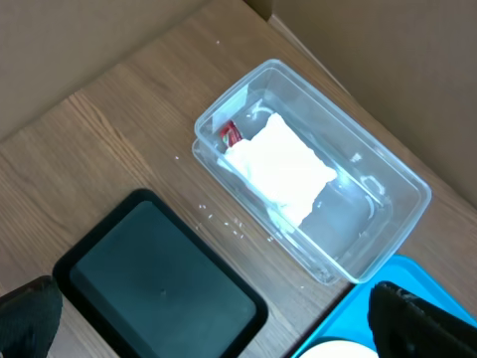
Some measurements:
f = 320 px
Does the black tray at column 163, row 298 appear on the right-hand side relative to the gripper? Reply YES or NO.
NO
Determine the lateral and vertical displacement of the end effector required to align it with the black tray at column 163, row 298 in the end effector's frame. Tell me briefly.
Shift 80 millimeters left and 297 millimeters down.
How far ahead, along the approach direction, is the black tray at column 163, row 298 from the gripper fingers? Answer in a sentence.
In the gripper's forward direction, the gap from the tips to the black tray at column 163, row 298 measures 283 millimeters.
